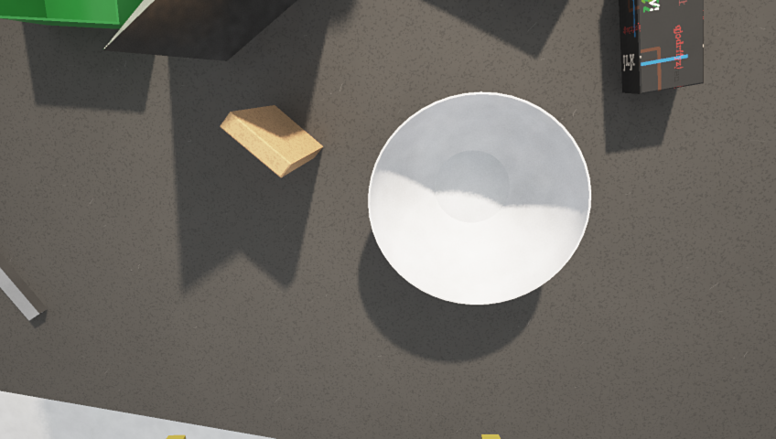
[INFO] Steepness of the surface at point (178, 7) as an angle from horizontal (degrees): 90
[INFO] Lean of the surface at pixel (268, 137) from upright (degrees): 1
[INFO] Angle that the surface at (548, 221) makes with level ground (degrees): 50
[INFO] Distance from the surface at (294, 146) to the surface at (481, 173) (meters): 0.138
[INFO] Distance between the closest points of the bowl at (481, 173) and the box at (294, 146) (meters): 0.046
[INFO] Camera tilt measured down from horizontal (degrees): 72
